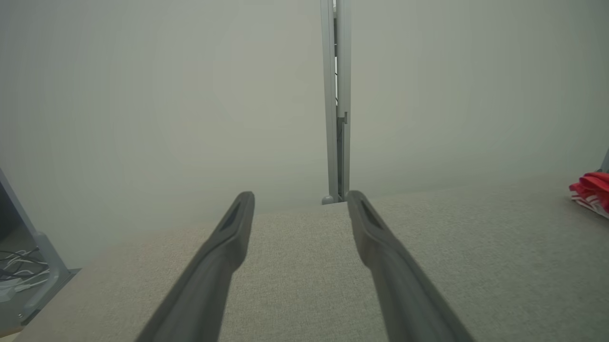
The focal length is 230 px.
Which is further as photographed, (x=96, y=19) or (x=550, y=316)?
(x=96, y=19)

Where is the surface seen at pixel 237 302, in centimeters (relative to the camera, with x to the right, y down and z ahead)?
(-8.0, 14.5, 26.4)

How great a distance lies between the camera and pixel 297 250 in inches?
13.45

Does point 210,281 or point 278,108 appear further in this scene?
point 278,108

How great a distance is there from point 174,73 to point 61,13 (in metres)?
0.309

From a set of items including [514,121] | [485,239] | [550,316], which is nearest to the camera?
[550,316]

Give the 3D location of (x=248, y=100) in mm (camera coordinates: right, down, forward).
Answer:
(-162, -217, 648)

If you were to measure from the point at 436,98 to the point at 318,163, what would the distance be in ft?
1.320

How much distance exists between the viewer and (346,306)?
0.805ft

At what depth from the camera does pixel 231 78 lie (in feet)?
2.044

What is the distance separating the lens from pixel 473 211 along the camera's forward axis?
39.6 cm

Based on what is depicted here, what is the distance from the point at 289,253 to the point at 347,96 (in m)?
0.508

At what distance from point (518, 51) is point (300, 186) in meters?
0.758

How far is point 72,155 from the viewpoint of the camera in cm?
66.9

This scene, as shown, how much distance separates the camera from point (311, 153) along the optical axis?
0.720 meters

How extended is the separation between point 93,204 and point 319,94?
2.667 feet

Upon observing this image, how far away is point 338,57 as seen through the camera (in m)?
0.637

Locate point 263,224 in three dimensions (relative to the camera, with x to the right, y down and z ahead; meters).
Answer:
(-0.078, 0.086, 0.430)

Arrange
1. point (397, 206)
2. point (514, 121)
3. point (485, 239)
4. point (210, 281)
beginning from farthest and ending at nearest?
point (514, 121)
point (397, 206)
point (485, 239)
point (210, 281)

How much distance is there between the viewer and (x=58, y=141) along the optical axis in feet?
2.133

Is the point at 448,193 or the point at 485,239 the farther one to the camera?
the point at 448,193

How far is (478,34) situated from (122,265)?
0.984 meters

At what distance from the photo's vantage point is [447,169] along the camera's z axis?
78.3 cm
